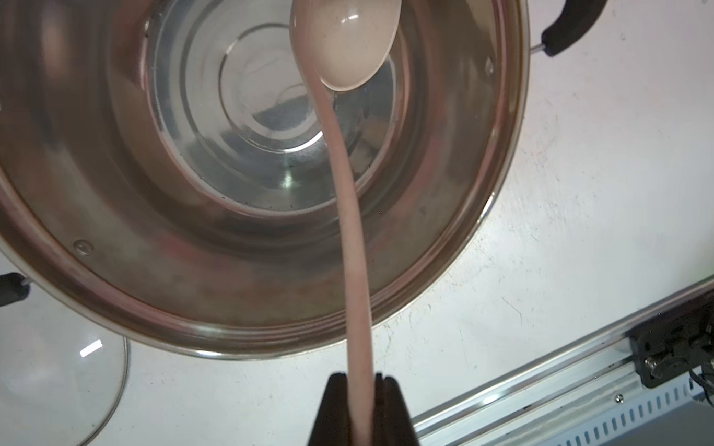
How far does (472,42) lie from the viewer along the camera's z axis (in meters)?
0.20

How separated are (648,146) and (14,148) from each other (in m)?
0.46

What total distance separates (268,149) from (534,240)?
0.25 meters

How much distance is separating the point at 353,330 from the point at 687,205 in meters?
0.40

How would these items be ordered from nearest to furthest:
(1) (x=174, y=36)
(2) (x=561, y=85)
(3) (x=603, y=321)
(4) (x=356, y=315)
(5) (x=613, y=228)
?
(4) (x=356, y=315) < (1) (x=174, y=36) < (2) (x=561, y=85) < (5) (x=613, y=228) < (3) (x=603, y=321)

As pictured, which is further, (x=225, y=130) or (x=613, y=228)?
(x=613, y=228)

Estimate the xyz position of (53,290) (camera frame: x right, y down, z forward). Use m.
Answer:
(-0.139, 0.028, 0.166)

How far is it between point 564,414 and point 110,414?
44.2 centimetres

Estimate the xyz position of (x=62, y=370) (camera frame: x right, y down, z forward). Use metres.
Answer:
(-0.246, 0.114, 0.309)

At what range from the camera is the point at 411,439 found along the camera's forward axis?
75mm

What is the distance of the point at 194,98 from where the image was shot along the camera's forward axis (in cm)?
26.0

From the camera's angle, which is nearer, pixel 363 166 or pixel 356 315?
pixel 356 315

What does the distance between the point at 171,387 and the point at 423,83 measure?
1.068ft

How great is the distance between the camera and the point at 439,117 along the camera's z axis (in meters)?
0.24

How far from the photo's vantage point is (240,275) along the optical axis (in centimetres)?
23.0

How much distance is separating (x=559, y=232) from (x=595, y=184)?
0.171ft

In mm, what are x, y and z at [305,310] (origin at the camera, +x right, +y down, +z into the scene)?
(-30, 48, 212)

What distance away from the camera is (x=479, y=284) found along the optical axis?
1.091ft

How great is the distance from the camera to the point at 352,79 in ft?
0.76

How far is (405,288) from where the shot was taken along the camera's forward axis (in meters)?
0.20

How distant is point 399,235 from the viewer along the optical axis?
0.770 feet

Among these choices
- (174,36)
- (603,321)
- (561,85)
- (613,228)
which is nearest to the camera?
(174,36)
